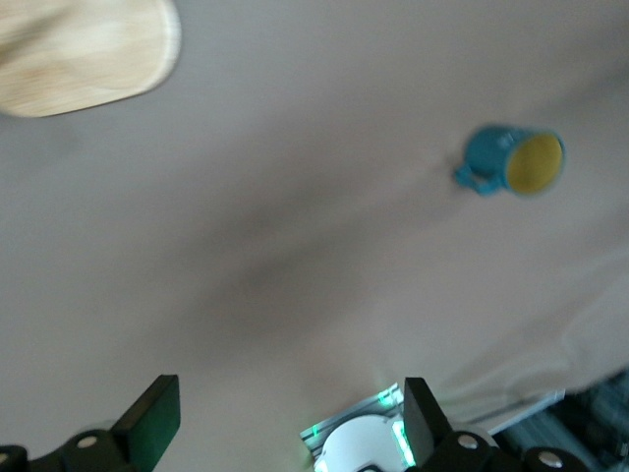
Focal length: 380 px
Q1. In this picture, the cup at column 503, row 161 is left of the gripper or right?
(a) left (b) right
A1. b

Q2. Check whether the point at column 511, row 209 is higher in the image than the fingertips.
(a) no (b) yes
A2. b

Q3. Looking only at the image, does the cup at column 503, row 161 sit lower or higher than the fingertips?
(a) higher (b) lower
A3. a

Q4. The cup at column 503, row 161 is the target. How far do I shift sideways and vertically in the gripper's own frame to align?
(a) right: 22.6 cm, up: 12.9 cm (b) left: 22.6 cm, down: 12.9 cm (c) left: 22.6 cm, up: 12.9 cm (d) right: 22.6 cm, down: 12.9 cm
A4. a

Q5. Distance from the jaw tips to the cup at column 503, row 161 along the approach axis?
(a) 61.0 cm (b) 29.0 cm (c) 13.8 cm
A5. b

